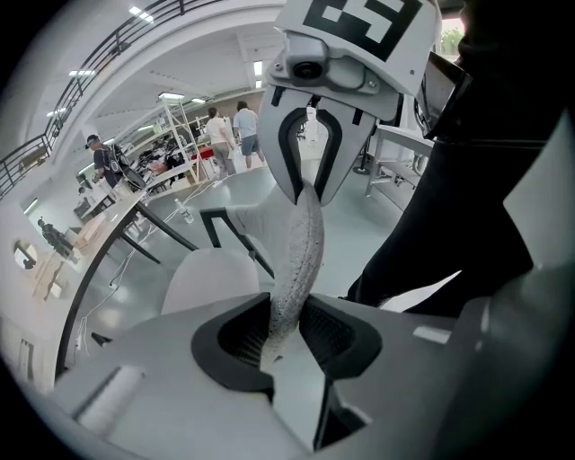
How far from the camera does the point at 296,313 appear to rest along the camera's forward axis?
95 millimetres

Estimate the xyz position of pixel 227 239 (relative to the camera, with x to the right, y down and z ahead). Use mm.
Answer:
(-538, 122, 1251)

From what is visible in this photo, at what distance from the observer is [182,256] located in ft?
3.765

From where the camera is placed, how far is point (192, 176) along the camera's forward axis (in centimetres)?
236.9

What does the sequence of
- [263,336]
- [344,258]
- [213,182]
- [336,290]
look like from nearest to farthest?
[263,336]
[336,290]
[344,258]
[213,182]

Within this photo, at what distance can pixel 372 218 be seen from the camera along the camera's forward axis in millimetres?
1180

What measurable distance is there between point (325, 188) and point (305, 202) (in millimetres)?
27

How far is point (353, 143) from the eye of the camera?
9.7 centimetres

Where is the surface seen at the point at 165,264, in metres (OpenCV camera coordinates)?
(-1.198, 0.386, 1.097)

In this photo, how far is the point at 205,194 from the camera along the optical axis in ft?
6.433

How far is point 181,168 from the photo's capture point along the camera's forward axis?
2.258 metres

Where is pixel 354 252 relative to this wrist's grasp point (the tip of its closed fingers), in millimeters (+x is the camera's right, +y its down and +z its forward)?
(550, 145, 872)

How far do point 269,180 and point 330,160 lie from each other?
78.17 inches

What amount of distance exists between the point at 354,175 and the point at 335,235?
124.9 centimetres

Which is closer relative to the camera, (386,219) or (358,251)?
(358,251)

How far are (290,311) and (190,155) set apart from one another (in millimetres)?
3497

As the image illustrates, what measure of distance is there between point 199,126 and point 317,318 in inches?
306.09

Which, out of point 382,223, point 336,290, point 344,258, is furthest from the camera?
point 382,223

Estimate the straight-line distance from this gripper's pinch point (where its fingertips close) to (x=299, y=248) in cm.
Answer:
3.6

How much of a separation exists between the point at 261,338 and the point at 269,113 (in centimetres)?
18.5

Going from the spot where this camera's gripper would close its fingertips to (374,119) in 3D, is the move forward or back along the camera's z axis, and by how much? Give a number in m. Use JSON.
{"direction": "back", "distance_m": 0.029}

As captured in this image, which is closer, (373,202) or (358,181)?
(373,202)

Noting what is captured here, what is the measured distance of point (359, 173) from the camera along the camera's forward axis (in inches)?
72.44

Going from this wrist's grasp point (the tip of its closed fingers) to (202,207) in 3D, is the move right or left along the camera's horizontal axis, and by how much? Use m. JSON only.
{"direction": "left", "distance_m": 1.129}

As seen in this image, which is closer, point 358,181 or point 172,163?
point 358,181

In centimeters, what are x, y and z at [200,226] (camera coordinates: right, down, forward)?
(-95.0, 0.1, 141.9)

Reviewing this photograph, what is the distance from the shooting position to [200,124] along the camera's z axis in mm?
4804
